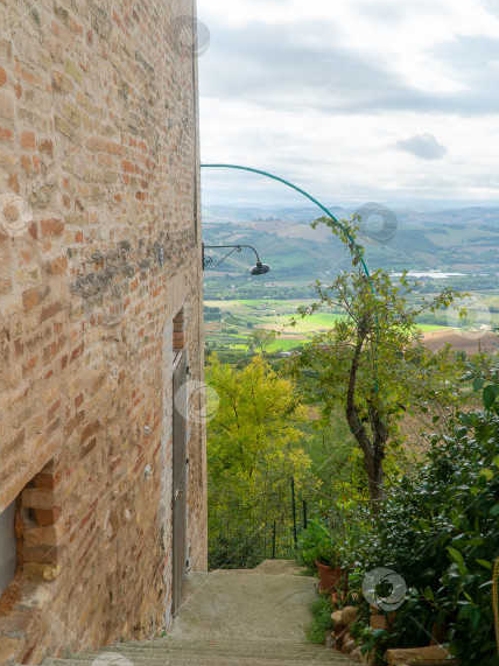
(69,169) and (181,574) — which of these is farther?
(181,574)

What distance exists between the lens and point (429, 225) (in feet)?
47.4

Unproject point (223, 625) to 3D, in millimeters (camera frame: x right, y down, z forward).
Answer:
(-287, 3215, 6350)

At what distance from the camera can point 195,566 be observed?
847 cm

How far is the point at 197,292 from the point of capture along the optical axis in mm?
8512

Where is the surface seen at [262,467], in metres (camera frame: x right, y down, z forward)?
(0.36, 3.61, 15.51)

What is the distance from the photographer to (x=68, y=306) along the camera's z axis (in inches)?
101

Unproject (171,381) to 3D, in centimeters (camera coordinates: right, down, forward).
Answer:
(-76, 48, 570)

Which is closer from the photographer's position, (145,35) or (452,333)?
(145,35)

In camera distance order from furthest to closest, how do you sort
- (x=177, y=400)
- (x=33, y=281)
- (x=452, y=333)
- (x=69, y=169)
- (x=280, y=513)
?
(x=280, y=513) > (x=452, y=333) > (x=177, y=400) > (x=69, y=169) > (x=33, y=281)

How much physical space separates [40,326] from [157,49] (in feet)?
10.8

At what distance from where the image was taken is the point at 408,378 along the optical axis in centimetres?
744

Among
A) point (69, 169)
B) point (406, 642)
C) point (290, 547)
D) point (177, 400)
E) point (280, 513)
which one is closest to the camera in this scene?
point (69, 169)

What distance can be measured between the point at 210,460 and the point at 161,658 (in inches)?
584

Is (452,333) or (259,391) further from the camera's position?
(259,391)

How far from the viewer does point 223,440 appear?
17496 millimetres

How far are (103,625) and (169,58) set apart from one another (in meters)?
4.57

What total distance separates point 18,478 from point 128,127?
2.46 m

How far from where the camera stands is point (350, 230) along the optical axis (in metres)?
7.82

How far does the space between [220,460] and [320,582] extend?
422 inches

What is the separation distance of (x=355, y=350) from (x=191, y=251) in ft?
8.45

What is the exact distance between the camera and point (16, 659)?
2158 millimetres

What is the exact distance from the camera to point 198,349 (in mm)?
8743
